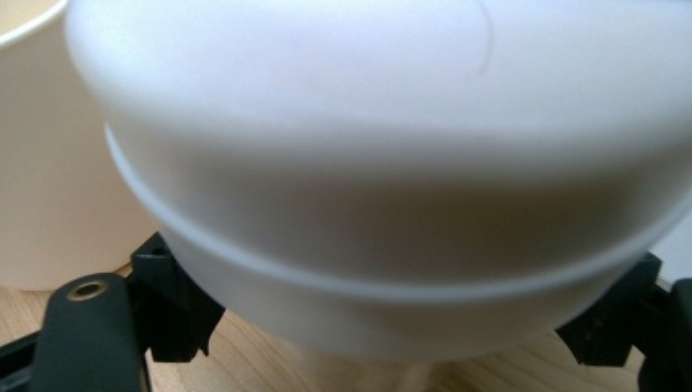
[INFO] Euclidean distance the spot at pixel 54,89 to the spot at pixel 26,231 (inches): 2.1
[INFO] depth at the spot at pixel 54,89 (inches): 3.6
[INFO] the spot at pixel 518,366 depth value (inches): 4.8
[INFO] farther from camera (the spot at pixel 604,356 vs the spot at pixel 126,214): spot at pixel 126,214
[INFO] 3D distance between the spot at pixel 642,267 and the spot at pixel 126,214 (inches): 6.1
